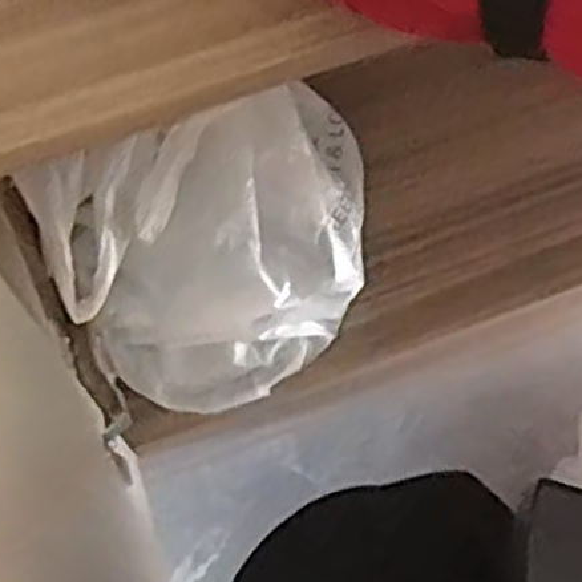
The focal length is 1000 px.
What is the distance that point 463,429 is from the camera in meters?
0.851

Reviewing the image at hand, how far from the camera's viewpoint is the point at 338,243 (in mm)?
723

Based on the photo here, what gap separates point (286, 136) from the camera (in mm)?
695

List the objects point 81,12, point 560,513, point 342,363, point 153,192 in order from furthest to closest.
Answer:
1. point 342,363
2. point 153,192
3. point 81,12
4. point 560,513

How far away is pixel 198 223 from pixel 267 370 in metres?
0.141

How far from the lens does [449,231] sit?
0.801 meters

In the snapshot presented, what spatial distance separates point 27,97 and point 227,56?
0.086 meters

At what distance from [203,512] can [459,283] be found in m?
0.273

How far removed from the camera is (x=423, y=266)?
0.792 m

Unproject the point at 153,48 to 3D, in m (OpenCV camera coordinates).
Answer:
(-0.059, -0.104, 0.421)

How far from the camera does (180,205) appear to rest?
66.3cm

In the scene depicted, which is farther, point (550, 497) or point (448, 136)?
point (448, 136)

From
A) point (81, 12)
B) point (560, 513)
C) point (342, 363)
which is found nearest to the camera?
point (560, 513)

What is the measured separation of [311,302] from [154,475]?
0.196m

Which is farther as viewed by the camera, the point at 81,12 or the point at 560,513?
the point at 81,12

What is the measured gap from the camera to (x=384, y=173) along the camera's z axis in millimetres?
812

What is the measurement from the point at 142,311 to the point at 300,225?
4.94 inches

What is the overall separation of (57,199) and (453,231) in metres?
0.321

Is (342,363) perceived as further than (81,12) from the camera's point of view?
Yes

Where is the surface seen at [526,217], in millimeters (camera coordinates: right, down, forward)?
(190, -60, 799)

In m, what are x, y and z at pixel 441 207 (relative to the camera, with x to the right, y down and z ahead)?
(0.122, -0.068, 0.807)

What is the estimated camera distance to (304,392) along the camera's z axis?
78.5 centimetres

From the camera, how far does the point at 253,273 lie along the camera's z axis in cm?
68.7
